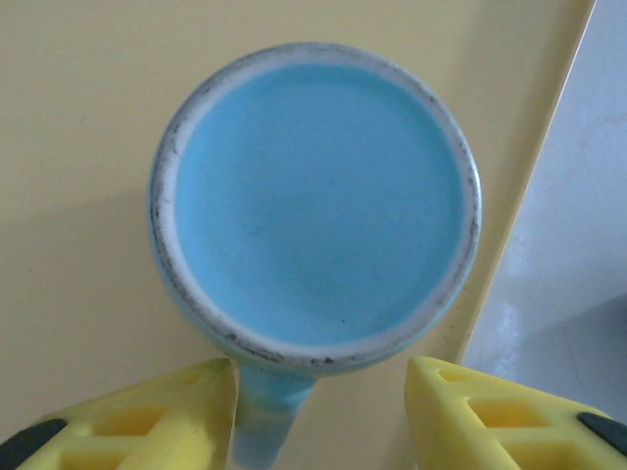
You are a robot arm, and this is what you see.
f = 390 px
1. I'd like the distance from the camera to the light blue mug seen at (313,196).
Around 2.7 inches.
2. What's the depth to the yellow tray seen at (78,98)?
It's about 6.5 inches away.
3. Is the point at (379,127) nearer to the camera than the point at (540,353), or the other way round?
The point at (379,127), by the look of it.
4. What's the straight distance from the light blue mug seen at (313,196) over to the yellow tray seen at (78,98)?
They're about 5.9 inches apart.
